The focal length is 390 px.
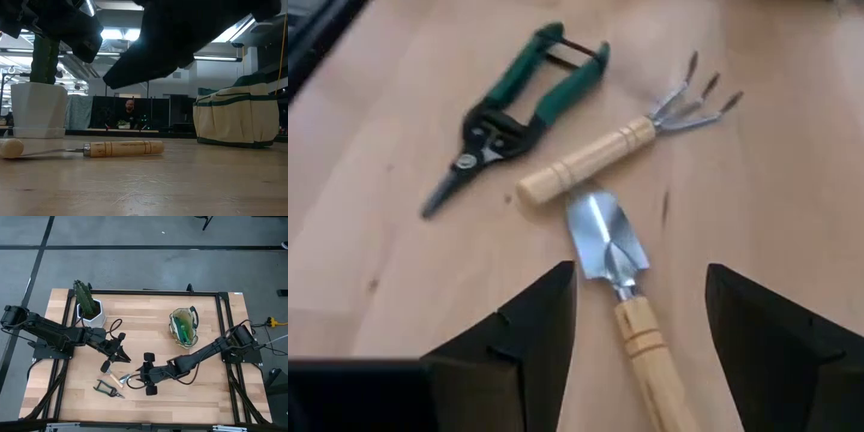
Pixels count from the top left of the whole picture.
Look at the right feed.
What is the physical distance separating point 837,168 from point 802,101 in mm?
63

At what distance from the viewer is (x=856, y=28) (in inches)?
12.93

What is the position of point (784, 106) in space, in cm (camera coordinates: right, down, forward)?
(15.1, -7.9, 26.7)

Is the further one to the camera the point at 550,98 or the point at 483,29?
the point at 483,29

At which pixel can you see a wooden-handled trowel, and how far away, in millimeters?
[623,282], 185 millimeters

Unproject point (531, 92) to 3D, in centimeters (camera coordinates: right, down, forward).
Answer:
(-2.9, -8.2, 26.1)

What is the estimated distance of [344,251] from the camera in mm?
196

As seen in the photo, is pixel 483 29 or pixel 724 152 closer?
pixel 724 152

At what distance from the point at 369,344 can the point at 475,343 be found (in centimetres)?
13.5

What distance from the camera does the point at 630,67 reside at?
0.920ft

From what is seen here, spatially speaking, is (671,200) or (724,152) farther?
(724,152)

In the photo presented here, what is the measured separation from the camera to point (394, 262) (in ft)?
0.64

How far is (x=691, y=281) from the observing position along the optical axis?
0.637 ft

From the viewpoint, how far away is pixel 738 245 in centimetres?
20.6

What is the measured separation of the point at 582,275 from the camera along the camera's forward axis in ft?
0.64

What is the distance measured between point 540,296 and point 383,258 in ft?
0.46

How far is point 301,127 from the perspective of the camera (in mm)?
237

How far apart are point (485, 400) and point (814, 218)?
22.8 centimetres
